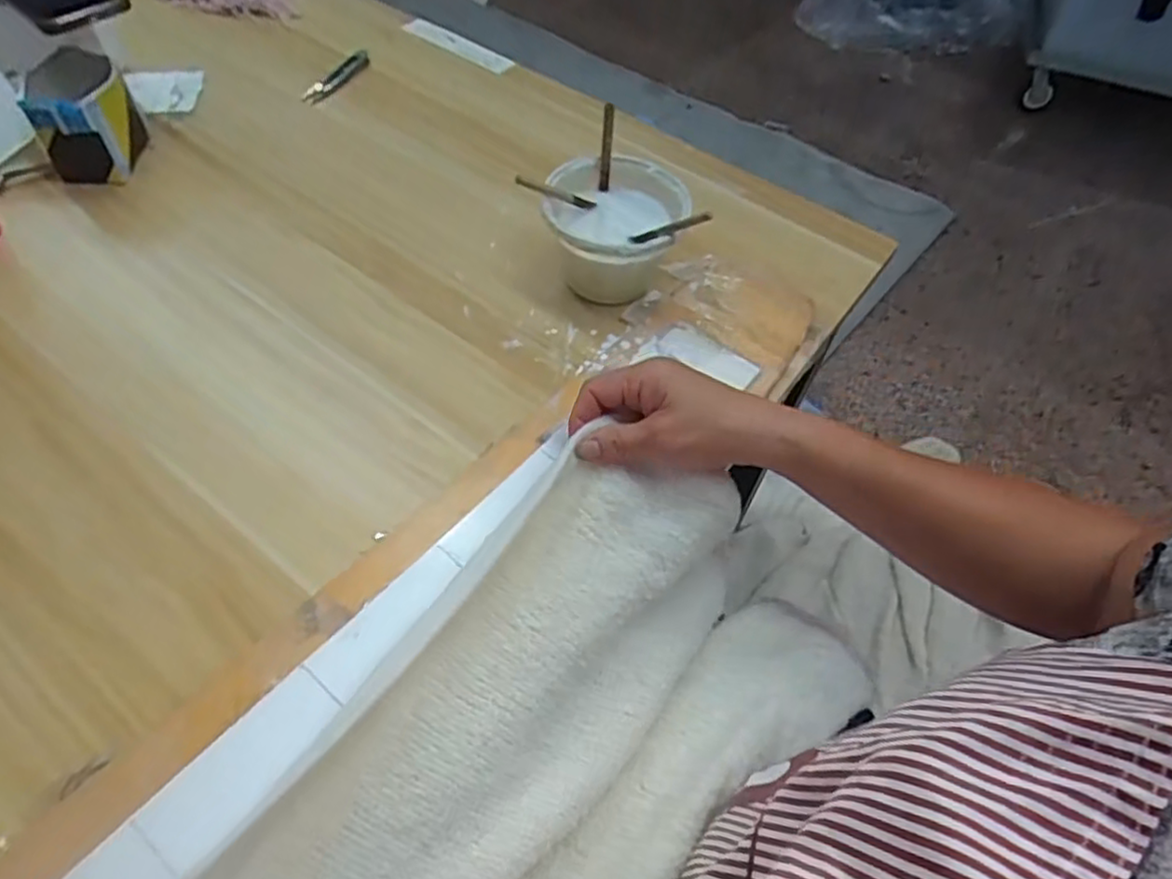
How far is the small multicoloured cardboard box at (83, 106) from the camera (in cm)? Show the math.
Edges: (51, 53), (121, 183)
Physical size ~ 12.6 cm
Size in pixels = sqrt((121 - 51)**2 + (183 - 53)**2) = 148 px
Focal length ~ 710 px
Depth = focal length * physical size / size in pixels = 710 * 12.6 / 148 = 60.4 cm
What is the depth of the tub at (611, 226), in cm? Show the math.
Edges: (541, 208), (693, 208)
Physical size ~ 12.2 cm
Size in pixels = 693 - 541 = 152 px
Depth = focal length * physical size / size in pixels = 710 * 12.2 / 152 = 57.0 cm
